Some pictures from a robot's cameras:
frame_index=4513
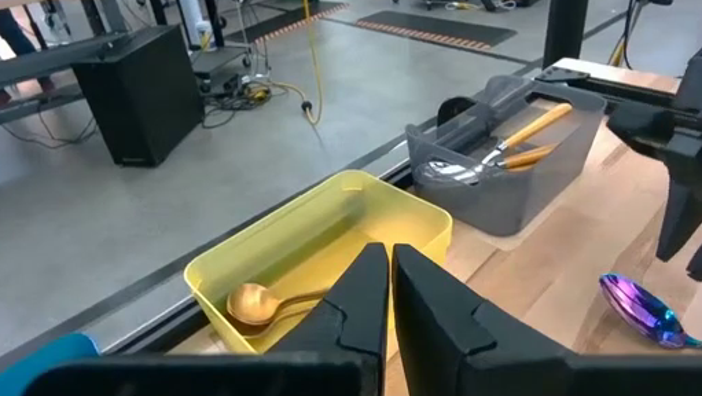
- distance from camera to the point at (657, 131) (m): 0.3
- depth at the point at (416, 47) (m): 3.4
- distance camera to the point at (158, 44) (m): 2.2
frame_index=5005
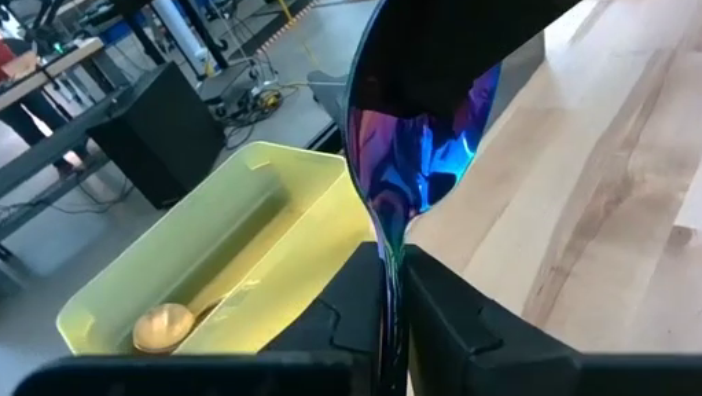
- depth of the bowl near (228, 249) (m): 0.4
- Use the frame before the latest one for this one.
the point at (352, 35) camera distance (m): 3.8
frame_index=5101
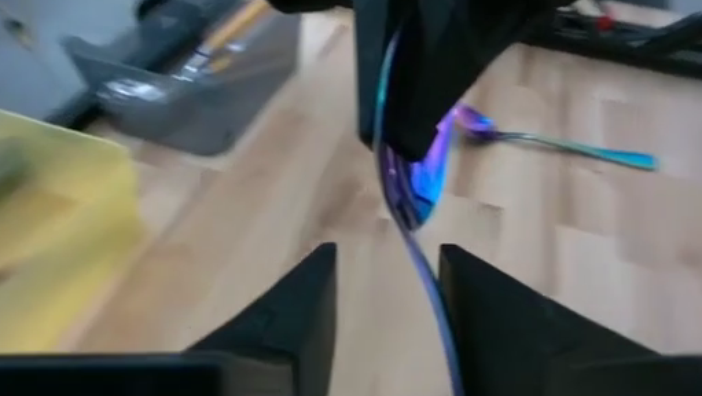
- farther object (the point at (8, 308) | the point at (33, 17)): point at (33, 17)
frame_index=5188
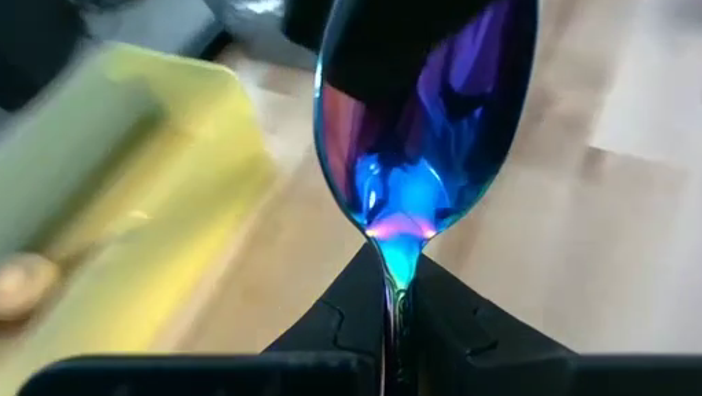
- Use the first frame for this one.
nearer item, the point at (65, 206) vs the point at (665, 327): point at (665, 327)
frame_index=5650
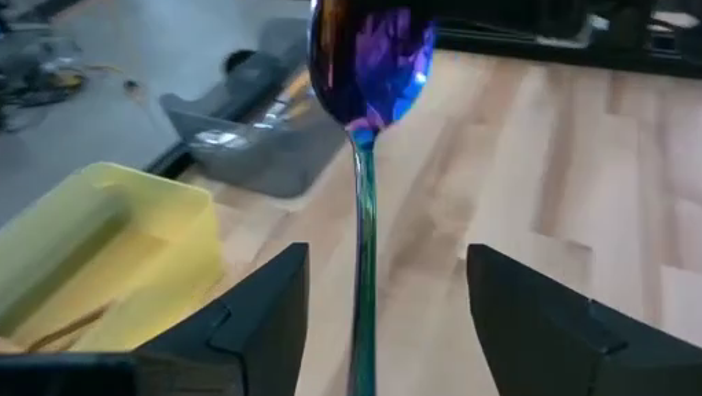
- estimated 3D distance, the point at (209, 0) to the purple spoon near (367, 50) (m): 3.7
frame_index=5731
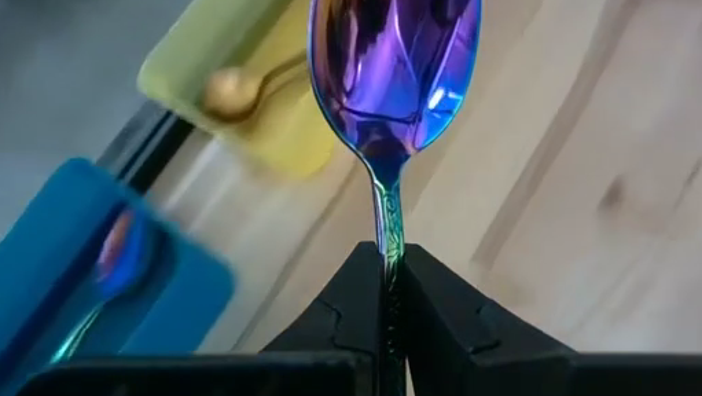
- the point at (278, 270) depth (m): 0.3
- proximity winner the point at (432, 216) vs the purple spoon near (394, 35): purple spoon near (394, 35)
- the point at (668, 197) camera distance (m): 0.2
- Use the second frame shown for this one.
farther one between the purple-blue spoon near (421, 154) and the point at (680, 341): point at (680, 341)
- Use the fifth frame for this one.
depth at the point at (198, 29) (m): 2.9
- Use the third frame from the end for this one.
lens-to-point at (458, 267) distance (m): 0.2
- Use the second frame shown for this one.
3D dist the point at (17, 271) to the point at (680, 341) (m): 3.2
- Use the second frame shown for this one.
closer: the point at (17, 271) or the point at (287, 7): point at (17, 271)
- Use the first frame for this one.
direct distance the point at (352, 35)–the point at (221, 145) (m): 1.9
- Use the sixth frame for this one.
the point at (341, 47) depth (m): 0.1
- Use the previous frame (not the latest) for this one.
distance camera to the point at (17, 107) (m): 2.4
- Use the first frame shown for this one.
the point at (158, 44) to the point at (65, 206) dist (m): 0.9
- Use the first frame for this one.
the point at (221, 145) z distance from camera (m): 2.4
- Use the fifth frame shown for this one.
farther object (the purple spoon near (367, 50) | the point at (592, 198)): point at (592, 198)
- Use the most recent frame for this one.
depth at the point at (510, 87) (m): 0.3
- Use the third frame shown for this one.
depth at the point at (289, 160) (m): 0.4
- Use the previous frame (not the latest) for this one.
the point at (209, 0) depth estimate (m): 3.3
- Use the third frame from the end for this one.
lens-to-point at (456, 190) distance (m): 0.1
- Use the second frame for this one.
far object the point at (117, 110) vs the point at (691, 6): point at (117, 110)
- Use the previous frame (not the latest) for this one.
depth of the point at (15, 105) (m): 2.4
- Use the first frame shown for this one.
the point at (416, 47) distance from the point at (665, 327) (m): 3.4
